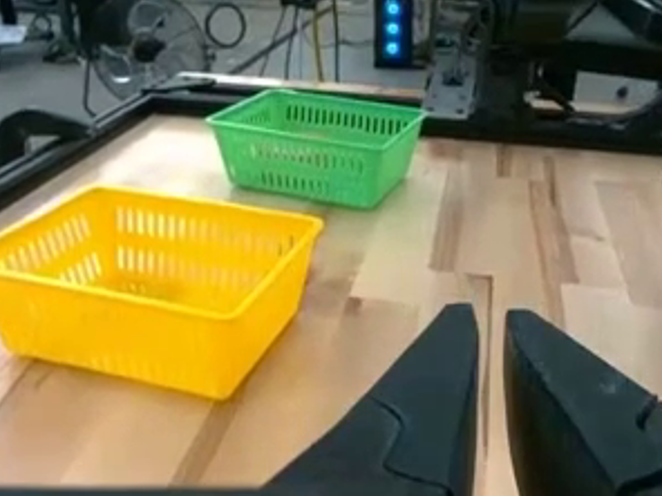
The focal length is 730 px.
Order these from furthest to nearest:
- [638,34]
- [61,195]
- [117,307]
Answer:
1. [638,34]
2. [61,195]
3. [117,307]

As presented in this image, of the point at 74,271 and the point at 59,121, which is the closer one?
the point at 74,271

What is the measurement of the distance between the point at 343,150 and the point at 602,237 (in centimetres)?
20.9

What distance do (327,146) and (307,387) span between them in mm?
234

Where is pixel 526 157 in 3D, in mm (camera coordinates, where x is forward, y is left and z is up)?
(686, -191, 89)

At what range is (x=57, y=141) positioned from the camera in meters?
0.665

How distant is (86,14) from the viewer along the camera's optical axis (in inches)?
128.23

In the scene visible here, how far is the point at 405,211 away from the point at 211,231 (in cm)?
18.1

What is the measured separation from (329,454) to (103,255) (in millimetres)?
425

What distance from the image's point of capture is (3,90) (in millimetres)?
3302

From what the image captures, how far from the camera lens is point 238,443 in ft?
1.139

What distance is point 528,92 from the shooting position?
28.03 inches

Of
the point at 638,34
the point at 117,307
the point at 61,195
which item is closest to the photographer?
the point at 117,307

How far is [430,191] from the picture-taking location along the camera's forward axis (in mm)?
613

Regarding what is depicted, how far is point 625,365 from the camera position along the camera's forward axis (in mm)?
391

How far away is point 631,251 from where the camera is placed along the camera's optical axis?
0.511 meters

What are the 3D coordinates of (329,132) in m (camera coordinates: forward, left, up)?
(0.670, -0.001, 0.107)

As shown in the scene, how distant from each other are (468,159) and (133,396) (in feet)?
1.357

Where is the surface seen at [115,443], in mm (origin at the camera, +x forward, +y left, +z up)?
(350, 97, -89)

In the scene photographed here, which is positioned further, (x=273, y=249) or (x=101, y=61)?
(x=101, y=61)

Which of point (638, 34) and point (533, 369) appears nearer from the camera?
point (533, 369)

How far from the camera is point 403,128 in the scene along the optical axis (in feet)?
2.086

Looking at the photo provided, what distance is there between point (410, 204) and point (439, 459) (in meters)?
0.526
